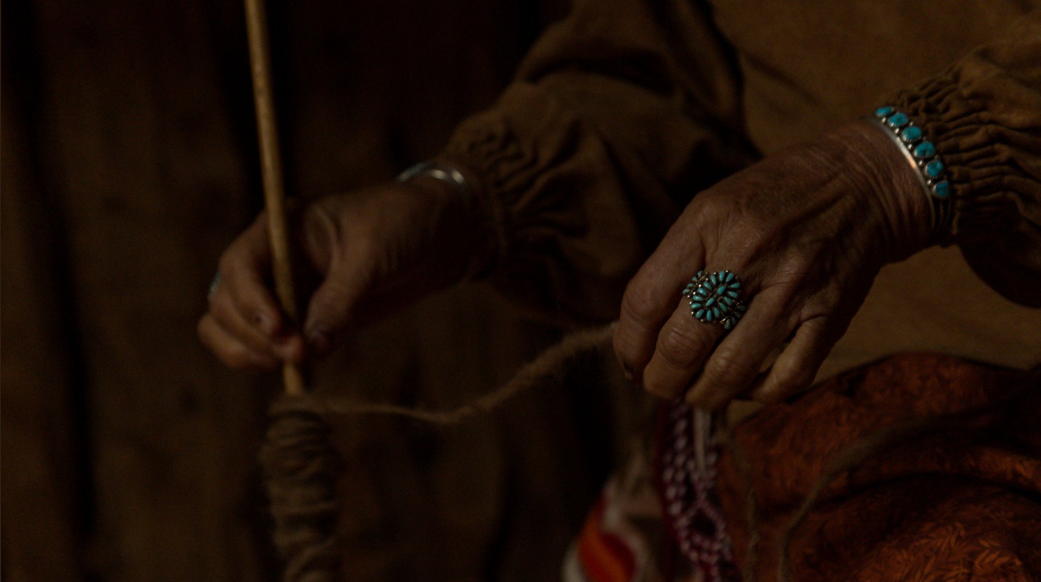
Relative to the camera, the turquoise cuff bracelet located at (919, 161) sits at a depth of 50.8 centimeters.
